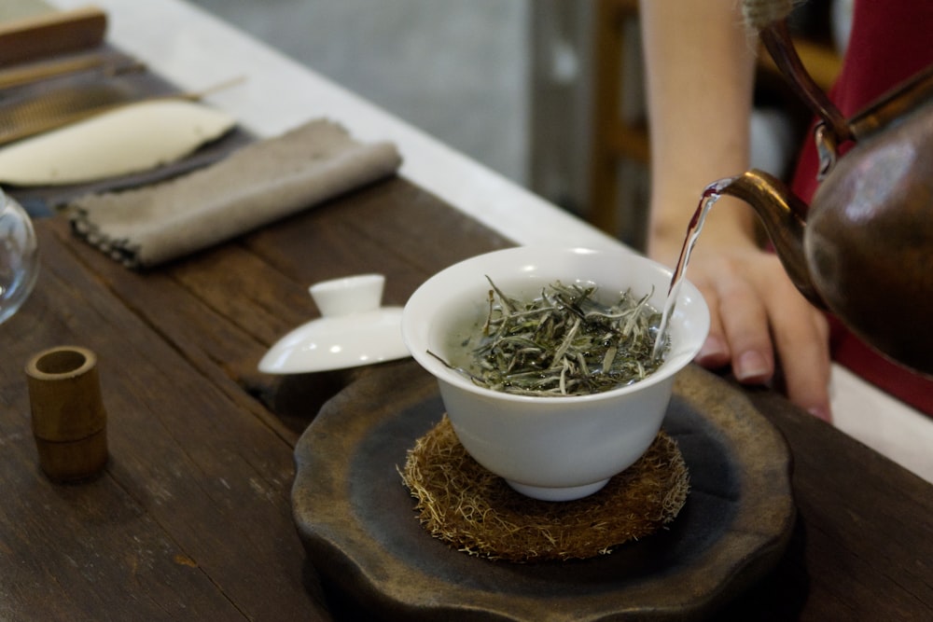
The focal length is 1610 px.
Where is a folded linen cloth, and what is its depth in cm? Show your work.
Pixel: (231, 195)
Endpoints: (77, 234), (394, 147)
Span in pixels = √((394 - 77)² + (234 - 147)²) = 329 px
Real span ≈ 16.2 cm
Depth = focal length · real span / span in pixels = 1610 · 16.2 / 329 = 79.3 cm
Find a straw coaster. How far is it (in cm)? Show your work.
Pixel: (532, 520)
Endpoints: (411, 495), (680, 506)
Span in pixels = √((680 - 411)² + (506 - 495)²) = 269 px
Real span ≈ 9.5 cm
Depth = focal length · real span / span in pixels = 1610 · 9.5 / 269 = 56.9 cm
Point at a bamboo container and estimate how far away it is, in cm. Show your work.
Pixel: (67, 413)
Endpoints: (60, 346), (76, 479)
Span in pixels = √((76 - 60)² + (479 - 346)²) = 134 px
Real span ≈ 5.0 cm
Depth = focal length · real span / span in pixels = 1610 · 5.0 / 134 = 60.1 cm
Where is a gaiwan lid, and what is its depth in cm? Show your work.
Pixel: (341, 330)
Endpoints: (259, 369), (401, 308)
Span in pixels = √((401 - 259)² + (369 - 308)²) = 155 px
Real span ≈ 6.3 cm
Depth = focal length · real span / span in pixels = 1610 · 6.3 / 155 = 65.4 cm
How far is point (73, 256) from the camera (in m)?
0.757
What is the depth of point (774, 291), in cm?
68.9
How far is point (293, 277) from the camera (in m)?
0.744
